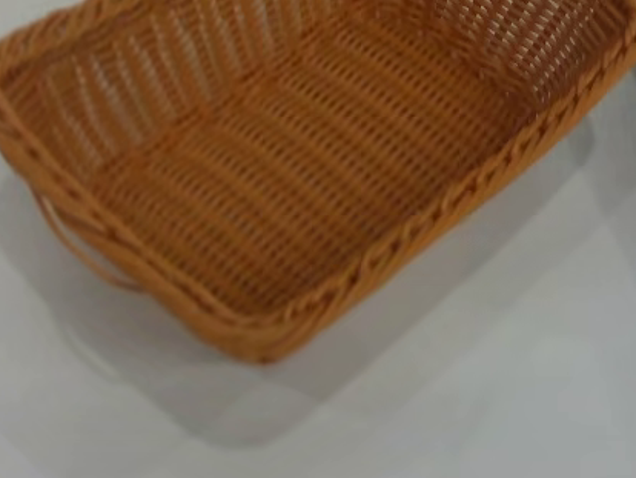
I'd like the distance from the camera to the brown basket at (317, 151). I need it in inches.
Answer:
Looks like 21.5 inches.
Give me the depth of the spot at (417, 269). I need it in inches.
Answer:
It's about 20.2 inches away.
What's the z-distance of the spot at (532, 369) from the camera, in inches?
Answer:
The camera is 18.7 inches from the spot at (532, 369).
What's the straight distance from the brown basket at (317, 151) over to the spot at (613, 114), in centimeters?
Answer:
Approximately 18.7 centimeters.
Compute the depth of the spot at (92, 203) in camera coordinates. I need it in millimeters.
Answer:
About 413 millimeters.
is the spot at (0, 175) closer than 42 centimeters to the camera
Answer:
Nope.
